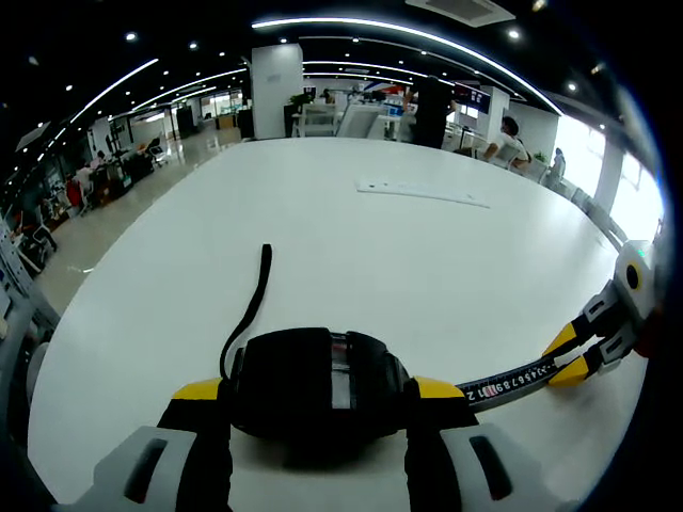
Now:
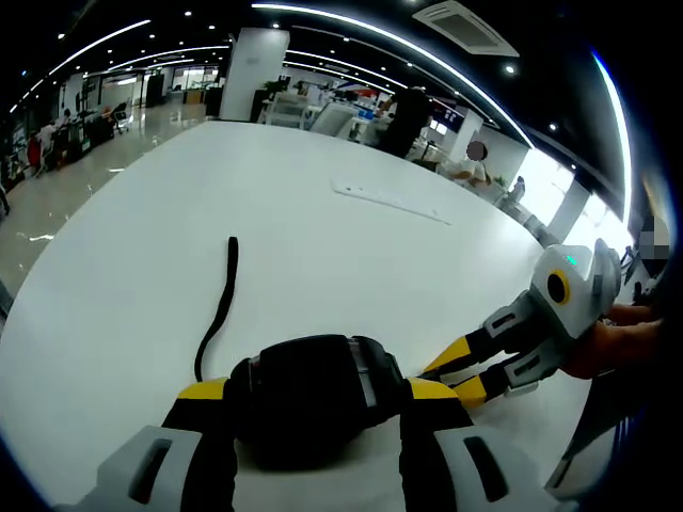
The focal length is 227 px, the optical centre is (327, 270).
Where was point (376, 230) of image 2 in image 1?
[405, 223]
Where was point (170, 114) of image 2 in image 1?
[206, 142]
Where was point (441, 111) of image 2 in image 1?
[466, 94]
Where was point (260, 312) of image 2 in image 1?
[280, 313]
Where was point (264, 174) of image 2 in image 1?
[291, 185]
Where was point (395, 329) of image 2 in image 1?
[421, 322]
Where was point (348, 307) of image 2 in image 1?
[370, 303]
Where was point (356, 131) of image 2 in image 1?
[392, 130]
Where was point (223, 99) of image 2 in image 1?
[254, 120]
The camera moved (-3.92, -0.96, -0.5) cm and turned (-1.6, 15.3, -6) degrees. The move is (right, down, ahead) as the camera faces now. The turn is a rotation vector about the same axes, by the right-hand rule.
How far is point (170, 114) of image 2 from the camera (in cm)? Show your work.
Same point in image 1: (206, 142)
Lens distortion: too large to triangulate
Depth ~ 273.3 cm
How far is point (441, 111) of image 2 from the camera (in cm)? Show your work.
Same point in image 1: (466, 94)
Lens distortion: too large to triangulate
Depth ~ 251.1 cm
